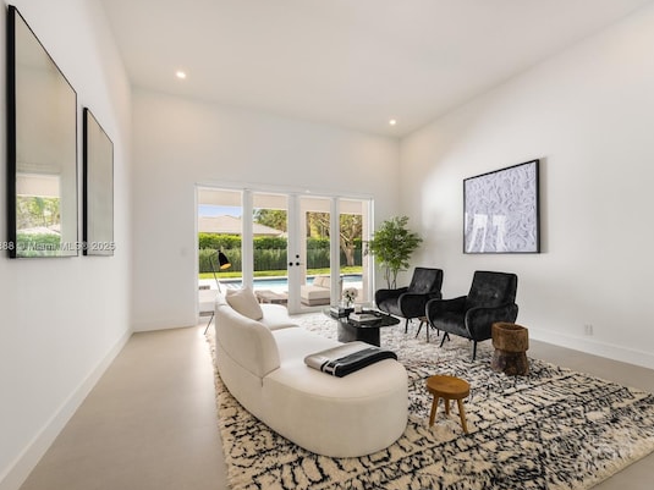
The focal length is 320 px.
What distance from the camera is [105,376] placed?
318 centimetres

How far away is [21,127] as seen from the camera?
1.78m

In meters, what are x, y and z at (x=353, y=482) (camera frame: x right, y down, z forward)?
(0.14, 1.19, 1.60)

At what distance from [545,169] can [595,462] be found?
3411 millimetres

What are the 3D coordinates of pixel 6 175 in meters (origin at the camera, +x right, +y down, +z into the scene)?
(-1.55, -0.34, 1.70)

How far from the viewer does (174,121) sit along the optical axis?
5189 mm

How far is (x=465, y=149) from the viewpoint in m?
5.14

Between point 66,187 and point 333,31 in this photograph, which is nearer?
point 66,187

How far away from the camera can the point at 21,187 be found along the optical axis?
177 cm

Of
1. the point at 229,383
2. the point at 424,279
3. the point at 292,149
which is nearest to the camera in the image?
the point at 229,383

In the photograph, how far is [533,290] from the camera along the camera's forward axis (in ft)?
13.3

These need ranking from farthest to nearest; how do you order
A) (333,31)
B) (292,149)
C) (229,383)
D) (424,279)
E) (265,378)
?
(292,149)
(424,279)
(333,31)
(229,383)
(265,378)

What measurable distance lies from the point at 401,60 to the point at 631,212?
3129mm

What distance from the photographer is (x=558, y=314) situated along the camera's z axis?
377 centimetres

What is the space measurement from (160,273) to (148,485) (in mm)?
3828

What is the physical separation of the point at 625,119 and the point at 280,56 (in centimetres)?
395

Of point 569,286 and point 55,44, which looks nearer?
point 55,44

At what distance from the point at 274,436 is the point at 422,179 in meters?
5.28

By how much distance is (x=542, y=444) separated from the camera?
1826 mm

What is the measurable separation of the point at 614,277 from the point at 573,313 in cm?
60

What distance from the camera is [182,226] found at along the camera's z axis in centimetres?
523

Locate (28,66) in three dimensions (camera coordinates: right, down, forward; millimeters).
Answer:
(-1602, -966, 1878)

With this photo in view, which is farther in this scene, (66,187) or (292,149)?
(292,149)
